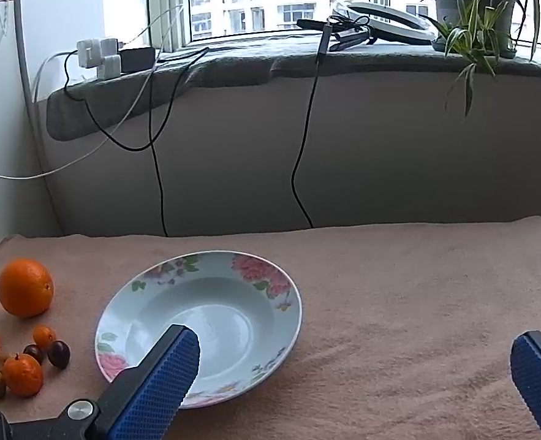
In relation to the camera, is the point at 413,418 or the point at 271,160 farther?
the point at 271,160

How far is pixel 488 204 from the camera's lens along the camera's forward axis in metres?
0.552

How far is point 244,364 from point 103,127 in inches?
18.52

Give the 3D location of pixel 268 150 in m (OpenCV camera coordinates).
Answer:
(-0.005, -0.101, 0.547)

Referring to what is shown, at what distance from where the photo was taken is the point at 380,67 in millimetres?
478

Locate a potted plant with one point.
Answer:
(478, 9)

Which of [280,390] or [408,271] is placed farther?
[408,271]

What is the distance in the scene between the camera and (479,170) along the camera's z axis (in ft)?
1.722

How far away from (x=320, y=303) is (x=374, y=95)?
0.312m

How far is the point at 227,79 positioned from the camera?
1.684 feet

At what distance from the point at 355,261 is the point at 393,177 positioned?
0.704ft

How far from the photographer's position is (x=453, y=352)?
260 millimetres

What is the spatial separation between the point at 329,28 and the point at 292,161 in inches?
8.09

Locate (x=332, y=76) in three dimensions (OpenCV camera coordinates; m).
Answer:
(0.080, -0.200, 0.491)

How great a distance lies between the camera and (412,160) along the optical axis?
1.734 ft

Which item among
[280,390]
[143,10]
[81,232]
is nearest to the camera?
[280,390]

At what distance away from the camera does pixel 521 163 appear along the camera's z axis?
50.9 cm

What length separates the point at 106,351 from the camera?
0.909 ft

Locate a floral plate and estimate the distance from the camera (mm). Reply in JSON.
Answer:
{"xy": [200, 322], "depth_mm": 331}
